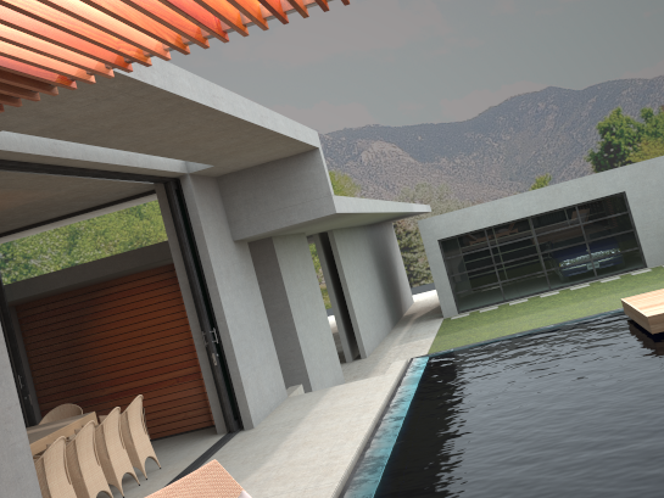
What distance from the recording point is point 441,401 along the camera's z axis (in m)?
11.9

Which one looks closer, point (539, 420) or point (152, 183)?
point (539, 420)

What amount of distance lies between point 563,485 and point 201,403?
1150 cm

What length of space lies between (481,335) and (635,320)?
9.33 metres

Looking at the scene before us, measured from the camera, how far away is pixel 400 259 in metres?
39.1

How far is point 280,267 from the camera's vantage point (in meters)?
17.6

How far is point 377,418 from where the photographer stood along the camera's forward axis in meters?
12.0

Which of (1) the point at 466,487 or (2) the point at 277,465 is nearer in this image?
(1) the point at 466,487

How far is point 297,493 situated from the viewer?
907 centimetres

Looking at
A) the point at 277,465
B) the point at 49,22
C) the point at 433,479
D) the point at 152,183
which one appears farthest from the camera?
the point at 152,183

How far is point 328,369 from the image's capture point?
1944 cm

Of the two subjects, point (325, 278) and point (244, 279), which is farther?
point (325, 278)

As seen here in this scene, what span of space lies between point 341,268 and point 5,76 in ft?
64.0

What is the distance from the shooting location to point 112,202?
14.4 meters

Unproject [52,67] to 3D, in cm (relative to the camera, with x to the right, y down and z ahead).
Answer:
(-138, -89, 518)

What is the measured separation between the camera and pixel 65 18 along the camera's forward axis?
4.53 m

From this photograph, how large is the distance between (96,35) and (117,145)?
15.4ft

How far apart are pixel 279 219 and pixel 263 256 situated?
293 centimetres

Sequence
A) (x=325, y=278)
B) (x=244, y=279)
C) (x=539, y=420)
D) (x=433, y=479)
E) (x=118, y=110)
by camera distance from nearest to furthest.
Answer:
(x=118, y=110)
(x=433, y=479)
(x=539, y=420)
(x=244, y=279)
(x=325, y=278)

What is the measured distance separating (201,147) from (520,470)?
5.02m

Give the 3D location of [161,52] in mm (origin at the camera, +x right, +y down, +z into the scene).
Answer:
(-891, -1026, 5535)

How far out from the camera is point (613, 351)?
40.7 feet

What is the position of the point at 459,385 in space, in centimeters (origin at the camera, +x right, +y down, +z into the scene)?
(147, 157, 1274)
